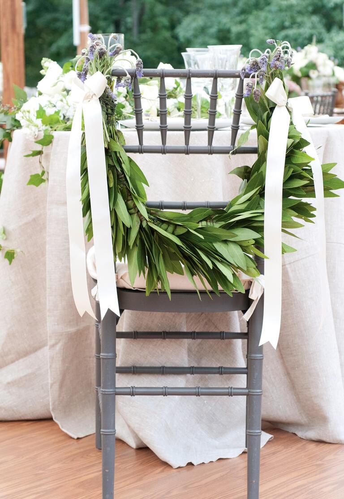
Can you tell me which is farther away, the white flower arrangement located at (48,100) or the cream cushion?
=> the white flower arrangement
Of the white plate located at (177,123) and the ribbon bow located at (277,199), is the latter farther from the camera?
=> no
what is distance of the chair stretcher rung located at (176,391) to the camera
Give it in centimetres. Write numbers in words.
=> two hundred thirty-five centimetres
